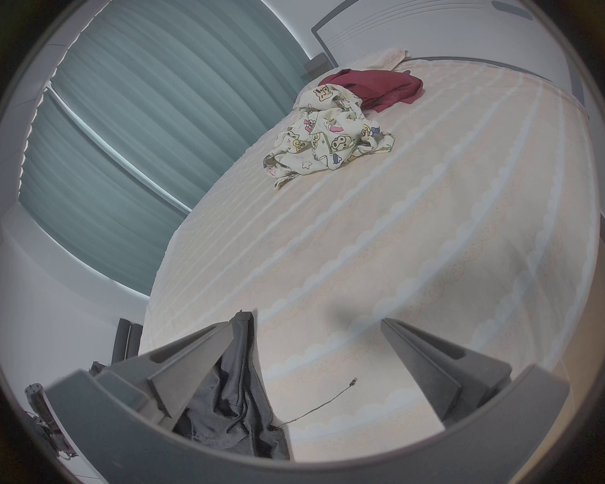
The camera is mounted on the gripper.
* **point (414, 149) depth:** 205 mm
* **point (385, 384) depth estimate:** 101 mm
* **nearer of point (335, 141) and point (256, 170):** point (335, 141)
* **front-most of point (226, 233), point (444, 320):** point (444, 320)
